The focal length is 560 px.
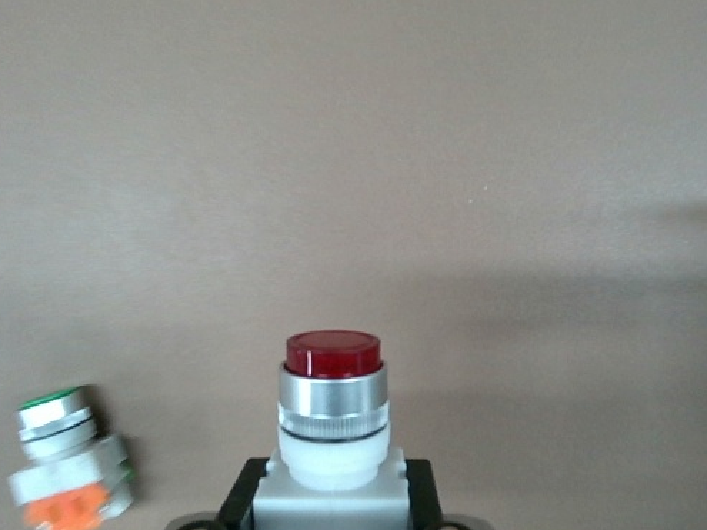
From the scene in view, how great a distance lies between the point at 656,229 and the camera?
10.62 inches

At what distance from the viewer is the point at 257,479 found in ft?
0.467

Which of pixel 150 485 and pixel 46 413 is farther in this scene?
pixel 150 485

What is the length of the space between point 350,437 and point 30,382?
0.212 m

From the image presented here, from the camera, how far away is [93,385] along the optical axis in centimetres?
27.0

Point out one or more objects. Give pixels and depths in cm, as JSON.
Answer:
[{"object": "button", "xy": [334, 409], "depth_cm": 12.8}, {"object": "green cap", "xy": [50, 397], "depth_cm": 25.4}]

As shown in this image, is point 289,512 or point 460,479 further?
point 460,479

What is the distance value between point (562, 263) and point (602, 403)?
7.4 centimetres

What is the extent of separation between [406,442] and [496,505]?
5.7 cm

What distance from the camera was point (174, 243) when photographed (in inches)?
10.61

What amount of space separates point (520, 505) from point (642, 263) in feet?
0.447

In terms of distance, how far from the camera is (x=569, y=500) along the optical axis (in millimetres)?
272

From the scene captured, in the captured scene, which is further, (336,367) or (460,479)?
(460,479)

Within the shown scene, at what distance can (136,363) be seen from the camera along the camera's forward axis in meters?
0.270

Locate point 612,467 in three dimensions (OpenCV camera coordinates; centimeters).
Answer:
(13.2, 10.4, 27.1)

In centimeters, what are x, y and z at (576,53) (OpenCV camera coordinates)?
(10.7, -10.2, 26.8)

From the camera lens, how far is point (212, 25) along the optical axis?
0.268 meters

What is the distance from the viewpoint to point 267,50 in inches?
10.55
